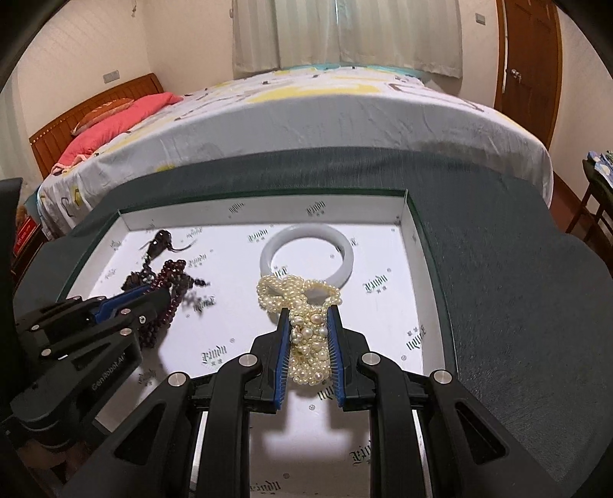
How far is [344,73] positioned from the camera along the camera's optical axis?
78.6cm

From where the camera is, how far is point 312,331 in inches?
4.61

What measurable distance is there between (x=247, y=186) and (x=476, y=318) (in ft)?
0.94

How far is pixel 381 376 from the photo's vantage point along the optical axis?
0.227 ft

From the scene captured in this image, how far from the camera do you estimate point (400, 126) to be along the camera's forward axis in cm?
31.0

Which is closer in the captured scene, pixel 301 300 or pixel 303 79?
pixel 301 300

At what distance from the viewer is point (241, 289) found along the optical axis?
6.46 inches

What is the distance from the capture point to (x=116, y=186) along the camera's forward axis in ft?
1.52

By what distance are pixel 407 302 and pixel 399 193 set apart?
86 millimetres

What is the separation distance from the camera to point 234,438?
0.146 ft

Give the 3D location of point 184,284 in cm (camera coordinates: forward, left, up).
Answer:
(16.0, 9.5, -2.1)

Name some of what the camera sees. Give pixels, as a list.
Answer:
- switch plate (112, 77)
- dark green tabletop (517, 268)
- wooden headboard (53, 138)
- pink pillow (114, 126)

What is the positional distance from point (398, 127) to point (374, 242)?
24.9 cm

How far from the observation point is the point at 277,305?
5.44 inches

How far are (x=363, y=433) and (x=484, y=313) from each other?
0.12 meters

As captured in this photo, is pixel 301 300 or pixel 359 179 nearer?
pixel 301 300

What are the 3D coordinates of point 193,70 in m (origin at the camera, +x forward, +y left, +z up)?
(1.299, 0.956, 1.541)
